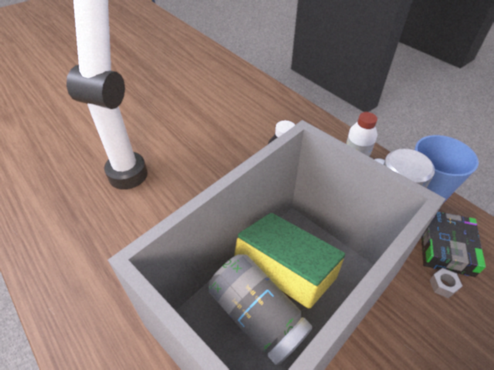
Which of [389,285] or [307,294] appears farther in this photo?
[389,285]

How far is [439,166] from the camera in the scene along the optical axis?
0.605 meters

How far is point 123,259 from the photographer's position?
0.344m

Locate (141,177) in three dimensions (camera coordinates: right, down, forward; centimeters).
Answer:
(-18.4, -1.3, 62.6)

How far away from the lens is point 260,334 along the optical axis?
369 mm

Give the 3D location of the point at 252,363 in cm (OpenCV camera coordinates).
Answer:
(0.7, 21.8, 43.7)

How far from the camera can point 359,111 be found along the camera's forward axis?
214.3 centimetres

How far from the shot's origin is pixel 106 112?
523mm

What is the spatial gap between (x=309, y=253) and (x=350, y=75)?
1.877 m

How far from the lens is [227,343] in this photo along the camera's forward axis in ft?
1.486

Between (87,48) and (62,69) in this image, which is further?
(62,69)

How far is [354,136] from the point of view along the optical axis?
2.002 feet

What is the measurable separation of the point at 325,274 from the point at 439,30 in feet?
8.712

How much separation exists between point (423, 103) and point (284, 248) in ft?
6.983

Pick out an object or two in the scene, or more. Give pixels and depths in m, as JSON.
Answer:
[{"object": "box", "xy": [453, 245], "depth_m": 0.516}, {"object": "nut", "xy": [449, 279], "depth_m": 0.507}]

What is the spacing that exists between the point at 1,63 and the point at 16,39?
0.130m

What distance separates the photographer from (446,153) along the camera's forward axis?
58.7 centimetres

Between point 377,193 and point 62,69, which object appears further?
point 62,69
